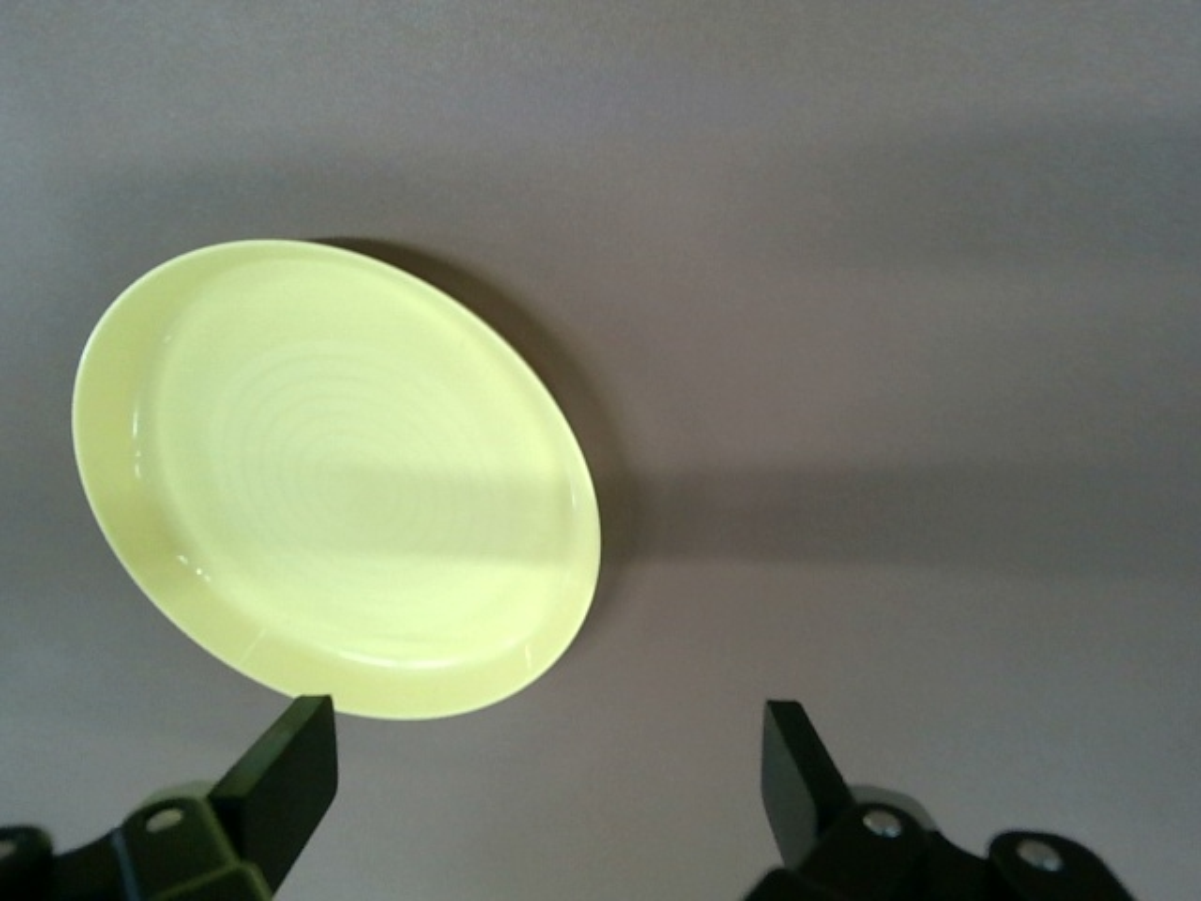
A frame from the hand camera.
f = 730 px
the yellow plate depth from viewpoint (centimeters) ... 25.6
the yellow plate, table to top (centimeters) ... 1.7
